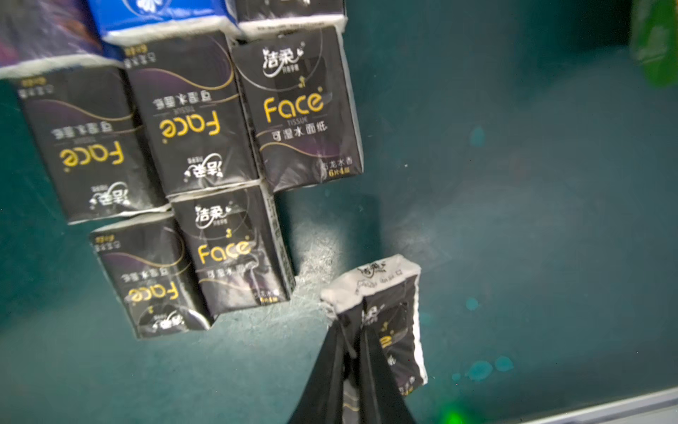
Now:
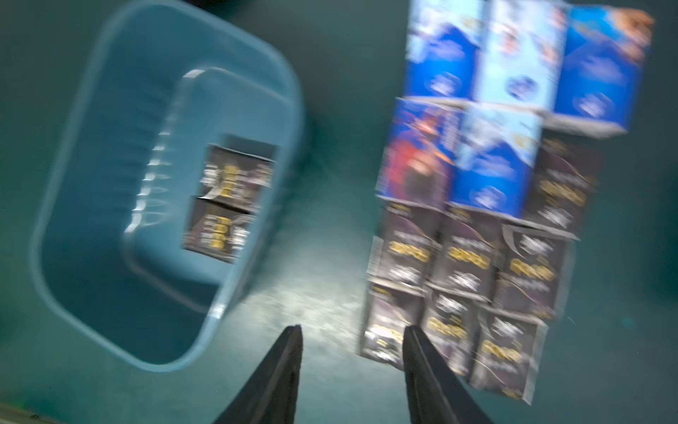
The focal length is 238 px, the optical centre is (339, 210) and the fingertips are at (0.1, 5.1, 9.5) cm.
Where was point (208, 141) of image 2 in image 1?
out of view
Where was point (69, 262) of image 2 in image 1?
out of view
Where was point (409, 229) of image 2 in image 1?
[71, 117]
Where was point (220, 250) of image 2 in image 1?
out of view
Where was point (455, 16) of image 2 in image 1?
out of view
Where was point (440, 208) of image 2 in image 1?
[101, 55]
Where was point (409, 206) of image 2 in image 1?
[46, 75]
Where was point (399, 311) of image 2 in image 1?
[145, 256]
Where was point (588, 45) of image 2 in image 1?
out of view
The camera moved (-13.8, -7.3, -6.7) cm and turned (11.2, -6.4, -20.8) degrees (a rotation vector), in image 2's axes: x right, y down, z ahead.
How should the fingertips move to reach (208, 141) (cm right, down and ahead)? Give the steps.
In image 1: out of view, so can't triangulate
Estimated depth ~ 24.3 cm
Right of the camera ~ -13.5 cm
Down from the camera ~ -6.5 cm
From the fingertips = (right, down, depth) - fingertips = (-13.5, -6.5, 24.3) - (0.1, 5.1, 9.5) = (-13.6, -11.6, 14.8) cm
If I closed now, would that point be between the fingertips? no
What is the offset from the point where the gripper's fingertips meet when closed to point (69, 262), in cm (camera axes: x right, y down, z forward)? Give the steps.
In image 1: out of view, so can't triangulate
Estimated depth ~ 21.2 cm
Right of the camera ~ -24.3 cm
Down from the camera ~ 4.4 cm
From the fingertips = (right, down, depth) - fingertips = (-24.3, 4.4, 21.2) - (0.1, 5.1, 9.5) = (-24.4, -0.7, 11.7) cm
If I closed now, would that point be between the fingertips? no
